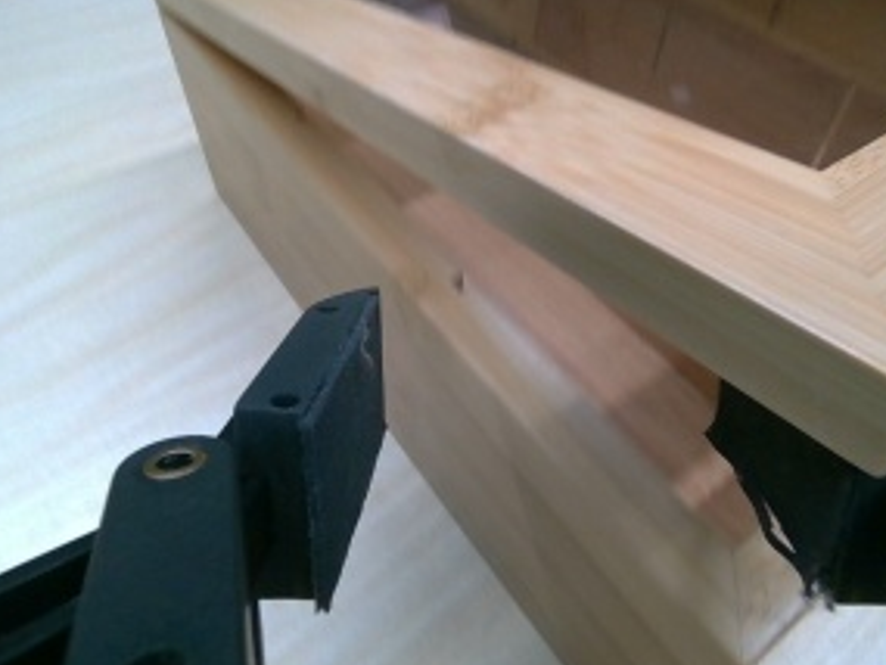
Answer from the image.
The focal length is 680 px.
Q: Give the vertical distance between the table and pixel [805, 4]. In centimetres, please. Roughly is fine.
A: 6 centimetres
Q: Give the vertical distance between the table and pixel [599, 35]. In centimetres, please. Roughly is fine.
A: 4 centimetres
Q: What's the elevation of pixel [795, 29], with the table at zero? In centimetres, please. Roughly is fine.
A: 5 centimetres
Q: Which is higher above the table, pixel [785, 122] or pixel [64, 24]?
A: Pixel [785, 122]
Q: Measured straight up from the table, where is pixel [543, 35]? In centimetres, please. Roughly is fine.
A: 3 centimetres
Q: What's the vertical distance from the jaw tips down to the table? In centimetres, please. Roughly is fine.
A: 8 centimetres
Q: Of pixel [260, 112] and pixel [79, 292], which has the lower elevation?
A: Pixel [79, 292]
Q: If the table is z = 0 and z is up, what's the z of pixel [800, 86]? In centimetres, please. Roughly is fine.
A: 6 centimetres
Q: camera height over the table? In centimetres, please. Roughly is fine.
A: 18 centimetres
